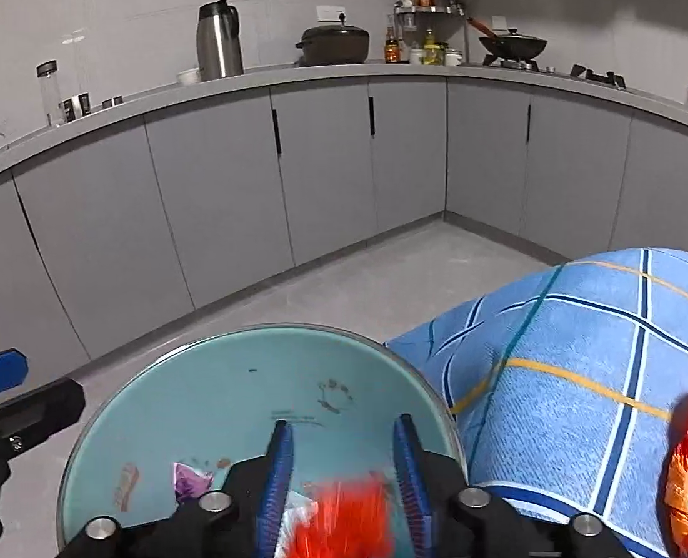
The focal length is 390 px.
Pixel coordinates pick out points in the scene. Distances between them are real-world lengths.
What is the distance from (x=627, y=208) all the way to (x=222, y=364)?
55.19 inches

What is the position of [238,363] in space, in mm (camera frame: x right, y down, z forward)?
(-76, 59, 265)

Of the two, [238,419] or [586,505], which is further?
[238,419]

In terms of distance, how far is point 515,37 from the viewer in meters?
1.315

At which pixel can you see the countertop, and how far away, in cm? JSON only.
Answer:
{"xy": [344, 75], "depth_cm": 119.2}

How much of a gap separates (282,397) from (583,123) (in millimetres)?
1386

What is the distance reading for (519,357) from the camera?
198 mm

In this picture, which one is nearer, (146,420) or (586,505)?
(586,505)

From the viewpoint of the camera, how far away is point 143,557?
2.18 inches

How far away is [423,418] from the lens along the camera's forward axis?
192 millimetres

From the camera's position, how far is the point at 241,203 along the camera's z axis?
1179mm

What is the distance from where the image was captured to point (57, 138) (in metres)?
0.739

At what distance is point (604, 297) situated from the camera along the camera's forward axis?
232 mm

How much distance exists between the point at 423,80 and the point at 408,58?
50.1 cm

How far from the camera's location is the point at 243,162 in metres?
1.125

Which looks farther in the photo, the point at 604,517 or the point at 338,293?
the point at 338,293

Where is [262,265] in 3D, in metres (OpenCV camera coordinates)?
(-0.283, -0.050, 1.324)

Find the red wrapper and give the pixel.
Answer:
[337,532]

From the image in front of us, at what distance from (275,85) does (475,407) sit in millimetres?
1145
